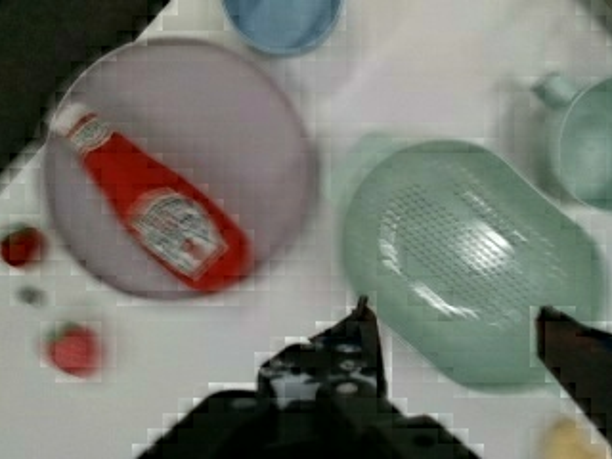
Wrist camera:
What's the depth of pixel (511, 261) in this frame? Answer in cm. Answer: Close to 53.0 centimeters.
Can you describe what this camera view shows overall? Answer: The view looks down on a pale surface holding a round plate with a bottle on it, a green colander-like container, and a couple of cups near the edges. Small red items sit at the left, and dark gripper parts reach in from the bottom.
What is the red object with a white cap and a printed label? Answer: It is a ketchup bottle.
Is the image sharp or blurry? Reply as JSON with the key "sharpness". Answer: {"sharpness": "blurry"}
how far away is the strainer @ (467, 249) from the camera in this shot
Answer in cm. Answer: Roughly 53.5 centimeters from the viewpoint.
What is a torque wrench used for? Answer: A torque wrench is used to tighten a bolt or nut to a specific torque.
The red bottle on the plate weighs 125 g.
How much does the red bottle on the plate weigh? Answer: The red bottle weighs 125 g.
